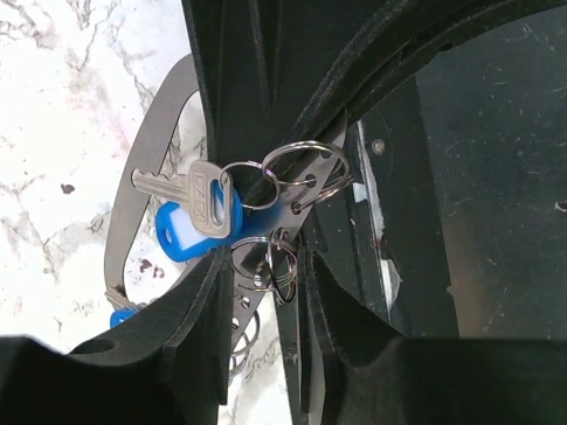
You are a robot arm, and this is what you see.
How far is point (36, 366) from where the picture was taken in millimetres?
39 millimeters
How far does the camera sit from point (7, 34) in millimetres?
328 millimeters
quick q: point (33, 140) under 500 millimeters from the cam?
yep
